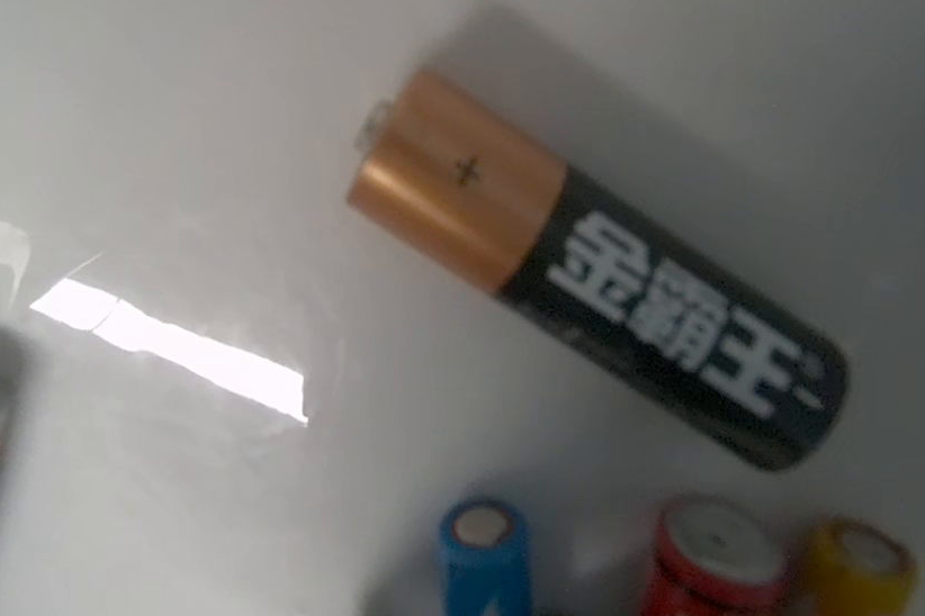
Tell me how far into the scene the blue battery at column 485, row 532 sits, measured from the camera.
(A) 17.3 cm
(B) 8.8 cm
(B)
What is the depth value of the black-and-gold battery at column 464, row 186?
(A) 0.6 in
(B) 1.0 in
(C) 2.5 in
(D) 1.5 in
(C)
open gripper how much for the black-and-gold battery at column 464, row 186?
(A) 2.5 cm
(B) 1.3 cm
(B)
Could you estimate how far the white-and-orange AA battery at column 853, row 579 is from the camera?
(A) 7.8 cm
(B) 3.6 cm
(A)
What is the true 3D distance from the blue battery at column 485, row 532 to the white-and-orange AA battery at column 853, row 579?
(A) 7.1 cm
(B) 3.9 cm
(B)
